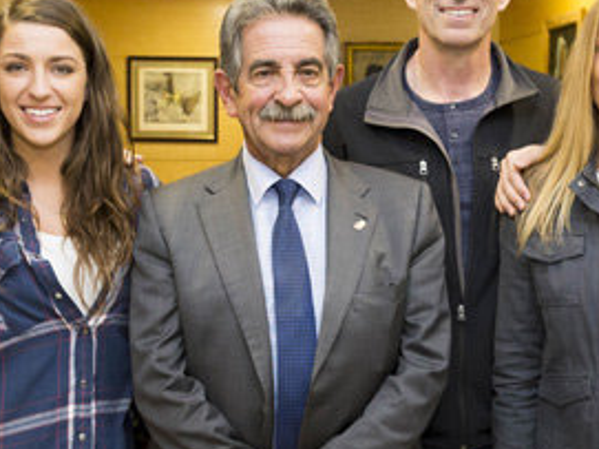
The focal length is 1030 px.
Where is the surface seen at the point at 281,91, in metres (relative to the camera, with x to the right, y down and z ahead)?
(-0.03, -0.21, 1.67)

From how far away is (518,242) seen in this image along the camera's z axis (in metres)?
1.80

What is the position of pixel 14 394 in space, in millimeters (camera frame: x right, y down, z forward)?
(-451, 270, 1641)

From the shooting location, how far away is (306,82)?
1.69 metres

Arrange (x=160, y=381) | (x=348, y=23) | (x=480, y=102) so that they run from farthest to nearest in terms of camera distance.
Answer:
(x=348, y=23), (x=480, y=102), (x=160, y=381)

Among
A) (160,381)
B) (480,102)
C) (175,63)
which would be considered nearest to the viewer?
(160,381)

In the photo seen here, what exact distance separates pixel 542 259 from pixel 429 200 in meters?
0.22

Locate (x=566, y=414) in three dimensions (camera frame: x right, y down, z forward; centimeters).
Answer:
(46, 32, 173)

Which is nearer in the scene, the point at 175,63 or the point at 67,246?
the point at 67,246

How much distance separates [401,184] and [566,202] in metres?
0.29

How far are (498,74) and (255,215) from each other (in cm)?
68

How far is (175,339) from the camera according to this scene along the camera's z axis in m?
1.63

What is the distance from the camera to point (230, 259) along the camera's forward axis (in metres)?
1.65

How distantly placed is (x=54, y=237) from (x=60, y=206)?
7 cm

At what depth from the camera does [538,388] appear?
181 cm

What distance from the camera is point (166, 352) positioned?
1608 mm

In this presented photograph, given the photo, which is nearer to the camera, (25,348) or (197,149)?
(25,348)

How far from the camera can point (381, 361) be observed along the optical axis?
5.46ft

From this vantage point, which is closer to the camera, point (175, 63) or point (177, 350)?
point (177, 350)

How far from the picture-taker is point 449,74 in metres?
2.07

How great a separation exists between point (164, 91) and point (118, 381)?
963 cm

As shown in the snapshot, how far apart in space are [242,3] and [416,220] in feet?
1.51

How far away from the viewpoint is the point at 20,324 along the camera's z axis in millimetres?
1644
